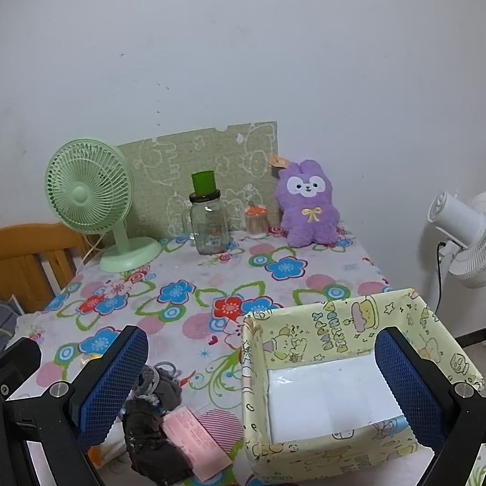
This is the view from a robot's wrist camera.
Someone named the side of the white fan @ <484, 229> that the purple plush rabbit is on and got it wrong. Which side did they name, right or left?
Right
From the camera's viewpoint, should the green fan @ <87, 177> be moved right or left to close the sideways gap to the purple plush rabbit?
Right
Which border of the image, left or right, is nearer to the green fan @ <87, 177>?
Left
